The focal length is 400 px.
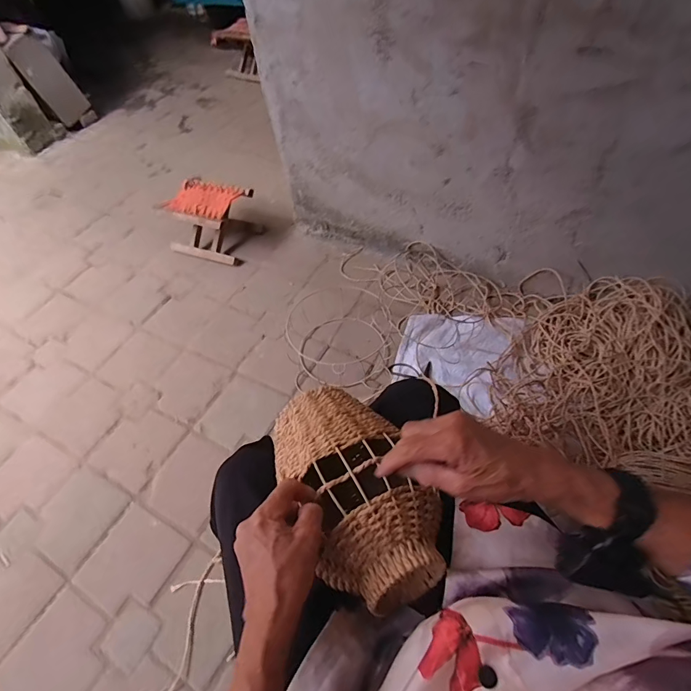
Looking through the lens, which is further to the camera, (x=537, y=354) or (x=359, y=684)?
(x=537, y=354)

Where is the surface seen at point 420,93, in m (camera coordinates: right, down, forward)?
(0.183, -0.611, 1.001)

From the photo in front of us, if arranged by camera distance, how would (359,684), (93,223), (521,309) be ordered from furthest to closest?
(93,223)
(521,309)
(359,684)

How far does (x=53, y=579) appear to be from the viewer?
0.89 m

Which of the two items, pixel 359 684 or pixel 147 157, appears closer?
pixel 359 684

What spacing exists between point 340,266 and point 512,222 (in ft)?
1.95

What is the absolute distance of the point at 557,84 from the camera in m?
0.86

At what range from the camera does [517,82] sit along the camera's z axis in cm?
88.7

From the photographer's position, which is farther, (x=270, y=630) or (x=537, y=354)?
(x=537, y=354)

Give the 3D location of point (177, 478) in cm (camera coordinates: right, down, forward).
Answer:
(-42.2, 33.4, 100.6)

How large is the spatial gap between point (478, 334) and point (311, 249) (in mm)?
701

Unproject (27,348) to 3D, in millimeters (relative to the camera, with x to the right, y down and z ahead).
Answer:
(-1039, 13, 1336)

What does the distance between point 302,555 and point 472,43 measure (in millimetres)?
1023

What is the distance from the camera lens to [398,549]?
1.222 feet

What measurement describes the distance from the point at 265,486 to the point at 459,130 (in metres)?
0.98

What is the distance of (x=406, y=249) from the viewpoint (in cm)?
140.0

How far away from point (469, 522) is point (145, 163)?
2.27 meters

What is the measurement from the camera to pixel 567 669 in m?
0.27

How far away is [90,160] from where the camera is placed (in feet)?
6.96

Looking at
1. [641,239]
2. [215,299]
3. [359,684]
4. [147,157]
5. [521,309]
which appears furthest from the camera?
[147,157]

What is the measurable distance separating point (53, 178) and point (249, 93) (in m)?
1.10

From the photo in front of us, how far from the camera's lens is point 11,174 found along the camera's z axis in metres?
2.10

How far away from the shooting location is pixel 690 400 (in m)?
0.91
